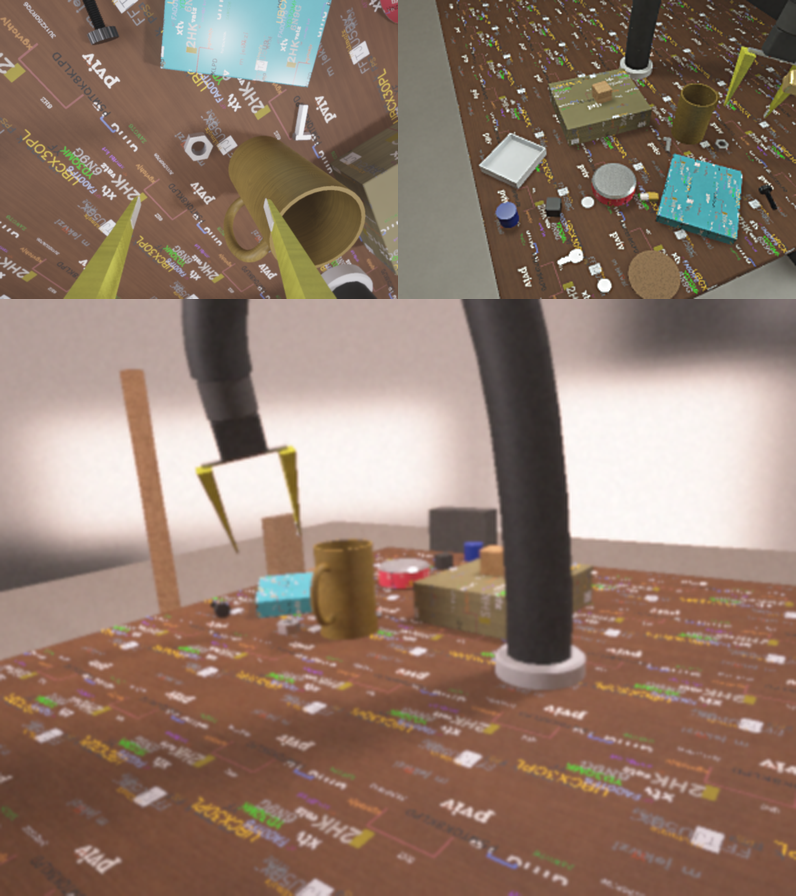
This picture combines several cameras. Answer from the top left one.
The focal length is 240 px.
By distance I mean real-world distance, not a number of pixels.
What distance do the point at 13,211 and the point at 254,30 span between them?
0.995 feet

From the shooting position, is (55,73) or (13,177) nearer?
(55,73)

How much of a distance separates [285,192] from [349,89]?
169 millimetres

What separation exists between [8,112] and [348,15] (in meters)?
0.338

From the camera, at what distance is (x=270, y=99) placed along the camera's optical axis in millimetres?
255

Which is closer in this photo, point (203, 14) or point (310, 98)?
point (203, 14)

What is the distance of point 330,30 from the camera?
0.238m

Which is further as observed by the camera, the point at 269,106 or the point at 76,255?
the point at 76,255

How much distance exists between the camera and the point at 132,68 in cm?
22.4

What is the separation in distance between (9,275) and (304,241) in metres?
0.335

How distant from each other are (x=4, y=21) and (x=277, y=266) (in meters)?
0.414

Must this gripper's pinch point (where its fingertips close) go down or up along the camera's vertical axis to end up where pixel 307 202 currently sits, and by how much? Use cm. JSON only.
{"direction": "down", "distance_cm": 2.1}

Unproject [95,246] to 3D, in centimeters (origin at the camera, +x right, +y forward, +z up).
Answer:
(-12.5, 28.8, -11.7)

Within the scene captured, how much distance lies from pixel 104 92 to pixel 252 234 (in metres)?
0.249

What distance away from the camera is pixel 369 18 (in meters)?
0.239

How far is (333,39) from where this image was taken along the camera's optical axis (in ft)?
0.793

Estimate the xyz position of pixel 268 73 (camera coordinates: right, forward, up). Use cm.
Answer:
(6.3, 21.9, 7.0)

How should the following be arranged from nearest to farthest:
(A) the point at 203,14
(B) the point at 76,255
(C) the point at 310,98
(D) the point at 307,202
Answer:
1. (A) the point at 203,14
2. (D) the point at 307,202
3. (C) the point at 310,98
4. (B) the point at 76,255

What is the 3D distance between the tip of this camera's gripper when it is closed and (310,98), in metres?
0.186

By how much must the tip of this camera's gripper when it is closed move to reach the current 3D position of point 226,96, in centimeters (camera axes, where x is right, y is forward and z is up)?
(2.7, 9.8, 8.7)

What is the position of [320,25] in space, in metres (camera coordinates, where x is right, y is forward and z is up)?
(0.107, 0.211, 0.109)

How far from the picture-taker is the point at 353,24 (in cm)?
23.9

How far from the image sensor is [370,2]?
0.234 m

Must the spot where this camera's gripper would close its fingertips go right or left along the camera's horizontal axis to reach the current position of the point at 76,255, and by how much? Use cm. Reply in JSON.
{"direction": "left", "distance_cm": 14.9}

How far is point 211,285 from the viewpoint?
0.339m

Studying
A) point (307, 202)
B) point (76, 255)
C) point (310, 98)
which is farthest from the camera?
point (76, 255)

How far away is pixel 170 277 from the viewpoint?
323mm
